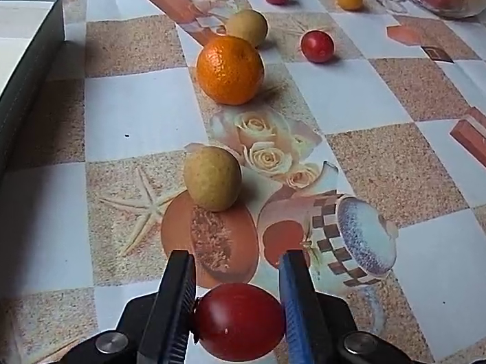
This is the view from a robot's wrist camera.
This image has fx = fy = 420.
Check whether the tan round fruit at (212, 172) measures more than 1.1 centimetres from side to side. Yes.
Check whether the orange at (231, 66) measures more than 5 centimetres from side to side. No.
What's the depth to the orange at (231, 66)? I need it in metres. 0.216 metres.
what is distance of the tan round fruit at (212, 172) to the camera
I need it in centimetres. 17.6 centimetres.
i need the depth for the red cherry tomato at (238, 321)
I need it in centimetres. 10.0 centimetres.
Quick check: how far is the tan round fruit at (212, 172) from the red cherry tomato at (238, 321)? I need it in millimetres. 84 millimetres.
